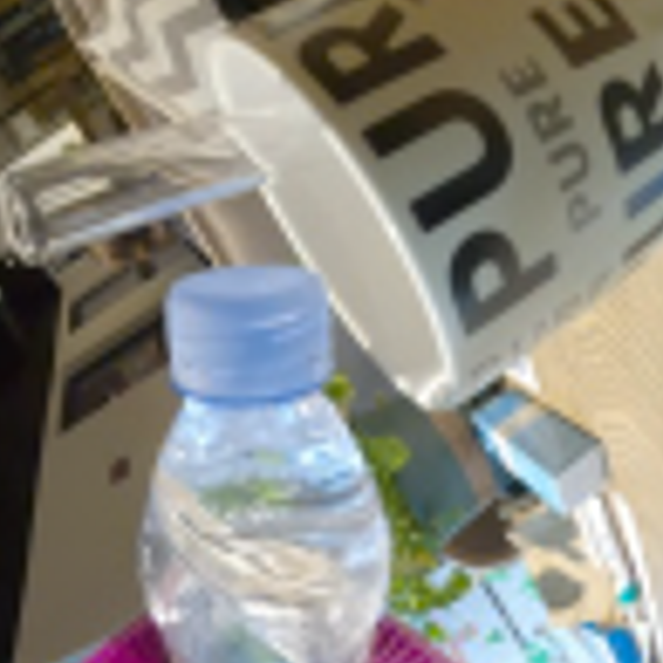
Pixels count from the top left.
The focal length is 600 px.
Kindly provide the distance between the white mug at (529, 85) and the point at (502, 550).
Straight line: 1370 mm.
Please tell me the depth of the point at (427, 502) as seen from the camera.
The depth is 466 mm.
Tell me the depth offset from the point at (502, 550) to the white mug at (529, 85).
My estimate is -1203 mm.
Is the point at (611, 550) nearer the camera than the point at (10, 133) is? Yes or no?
Yes.
